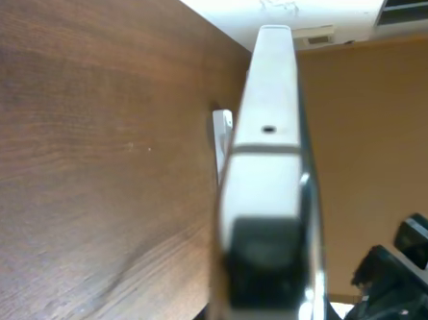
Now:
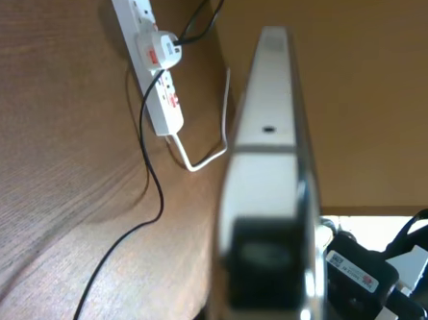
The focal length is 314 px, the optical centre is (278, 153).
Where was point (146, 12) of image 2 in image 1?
[230, 122]
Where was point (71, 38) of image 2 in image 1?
[193, 135]
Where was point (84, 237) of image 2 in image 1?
[178, 262]
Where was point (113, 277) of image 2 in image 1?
[186, 299]
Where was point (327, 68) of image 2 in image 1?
[345, 171]
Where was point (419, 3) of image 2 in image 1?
[416, 131]
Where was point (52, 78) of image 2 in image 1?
[182, 157]
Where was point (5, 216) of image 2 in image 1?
[153, 233]
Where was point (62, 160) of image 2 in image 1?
[178, 208]
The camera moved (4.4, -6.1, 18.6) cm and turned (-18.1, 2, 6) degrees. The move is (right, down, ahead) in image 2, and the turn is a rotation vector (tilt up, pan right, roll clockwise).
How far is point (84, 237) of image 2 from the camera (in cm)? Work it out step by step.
In image 1: (178, 262)
Lens distortion: small
With the camera's turn undone = (178, 262) rotated by (18.1, -2, -6) degrees = (179, 169)
Parallax in x = 179 − 84 = 95 px
Pixels from centre = 179 − 278 = -99 px
Depth = (focal length × move right − pixels from centre × move ahead) / parallax = (314 × 4.4 − (-99) × 18.6) / 95 = (1381.6 − (-1841.4)) / 95 = 3223 / 95 = 33.9 cm
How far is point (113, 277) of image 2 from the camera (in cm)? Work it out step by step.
In image 1: (186, 299)
Lens distortion: small
With the camera's turn undone = (186, 299) rotated by (18.1, -2, -6) degrees = (193, 200)
Parallax in x = 193 − 113 = 80 px
Pixels from centre = 193 − 278 = -85 px
Depth = (focal length × move right − pixels from centre × move ahead) / parallax = (314 × 4.4 − (-85) × 18.6) / 80 = (1381.6 − (-1581)) / 80 = 2962.6 / 80 = 37.0 cm
